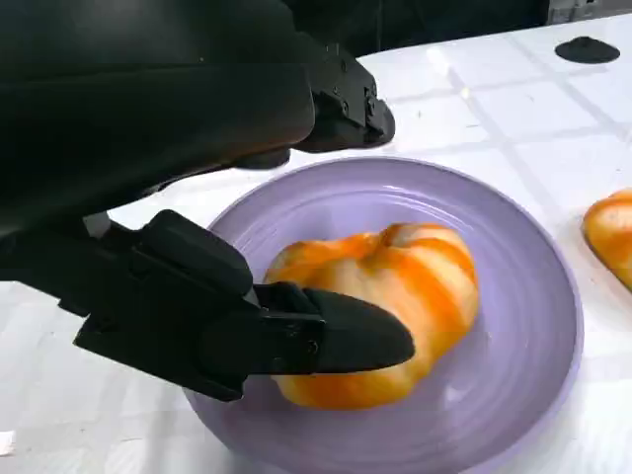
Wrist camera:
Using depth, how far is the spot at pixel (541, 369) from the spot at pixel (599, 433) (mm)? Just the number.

32

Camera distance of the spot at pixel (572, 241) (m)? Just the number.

0.232

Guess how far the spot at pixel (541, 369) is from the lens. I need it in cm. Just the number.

16.8

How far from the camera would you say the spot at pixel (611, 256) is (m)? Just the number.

0.210

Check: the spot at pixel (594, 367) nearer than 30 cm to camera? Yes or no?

yes

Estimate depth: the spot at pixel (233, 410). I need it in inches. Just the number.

6.5

